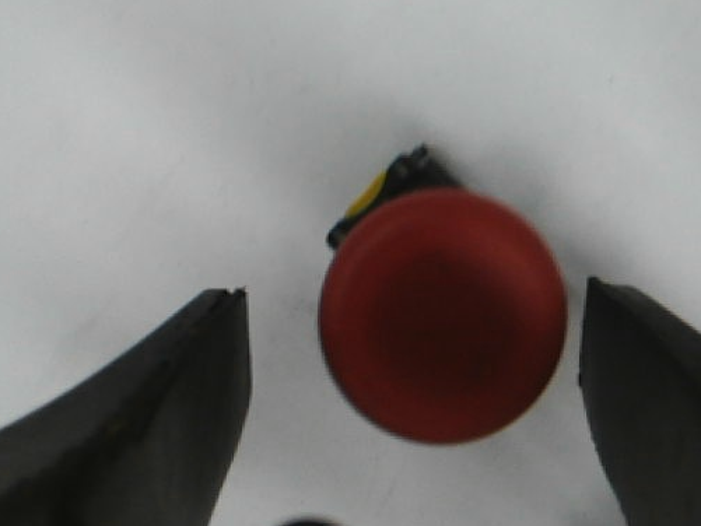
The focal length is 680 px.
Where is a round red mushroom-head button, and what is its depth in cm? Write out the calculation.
Location: (442, 312)
Edge pixels: (355, 408), (516, 215)
Span in pixels = √((516 − 355)² + (408 − 215)²) = 251 px
Physical span ≈ 3.8 cm
Distance from the camera = focal length × physical span / span in pixels = 680 × 3.8 / 251 = 10.3 cm
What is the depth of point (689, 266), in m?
0.180
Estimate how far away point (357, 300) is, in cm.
10.3
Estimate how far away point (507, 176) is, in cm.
17.8
